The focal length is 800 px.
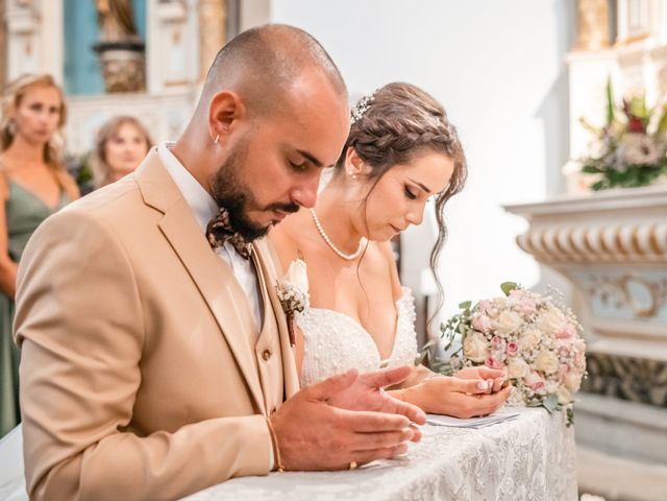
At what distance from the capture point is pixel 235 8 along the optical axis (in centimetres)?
757

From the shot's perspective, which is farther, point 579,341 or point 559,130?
point 559,130

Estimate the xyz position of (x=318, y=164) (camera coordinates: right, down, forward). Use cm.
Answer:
(-3, -16, 151)

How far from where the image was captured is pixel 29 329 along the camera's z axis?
129cm

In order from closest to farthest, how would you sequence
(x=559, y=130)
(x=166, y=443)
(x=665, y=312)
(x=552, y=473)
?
(x=166, y=443) < (x=552, y=473) < (x=665, y=312) < (x=559, y=130)

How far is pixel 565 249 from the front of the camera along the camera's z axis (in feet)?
14.8

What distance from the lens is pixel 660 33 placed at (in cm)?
484

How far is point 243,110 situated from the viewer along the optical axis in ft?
4.81

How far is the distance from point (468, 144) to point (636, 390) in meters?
1.93

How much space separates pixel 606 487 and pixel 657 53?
2.63 m

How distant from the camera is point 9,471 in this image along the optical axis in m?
1.75

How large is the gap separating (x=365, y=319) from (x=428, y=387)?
1.80 ft

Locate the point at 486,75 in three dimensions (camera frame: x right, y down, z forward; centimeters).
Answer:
(104, -118, 543)

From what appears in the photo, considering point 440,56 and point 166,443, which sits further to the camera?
point 440,56

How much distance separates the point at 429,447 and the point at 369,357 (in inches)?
30.3

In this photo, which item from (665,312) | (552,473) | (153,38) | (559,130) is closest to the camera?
(552,473)

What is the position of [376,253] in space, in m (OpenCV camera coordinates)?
(0.15, 0.01, 2.72)

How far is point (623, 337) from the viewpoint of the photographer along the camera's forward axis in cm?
458

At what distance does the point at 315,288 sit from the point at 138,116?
19.4 feet

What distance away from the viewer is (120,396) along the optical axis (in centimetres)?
131

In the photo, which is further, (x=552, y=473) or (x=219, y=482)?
(x=552, y=473)

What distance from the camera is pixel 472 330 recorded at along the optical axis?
2.26m

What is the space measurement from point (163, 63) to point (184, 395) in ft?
22.9
